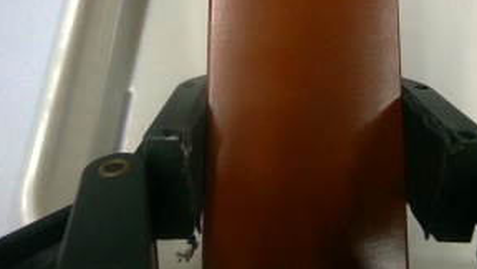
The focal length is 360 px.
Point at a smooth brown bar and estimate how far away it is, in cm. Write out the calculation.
Location: (305, 218)
Edge pixels: (209, 88), (399, 88)
Apparent size = 399 - 209 = 190 px
True size: about 4.1 cm
Depth = focal length * true size / apparent size = 360 * 4.1 / 190 = 7.8 cm
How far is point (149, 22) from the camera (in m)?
0.153
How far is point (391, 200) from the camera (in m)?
0.075
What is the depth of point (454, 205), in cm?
6.8
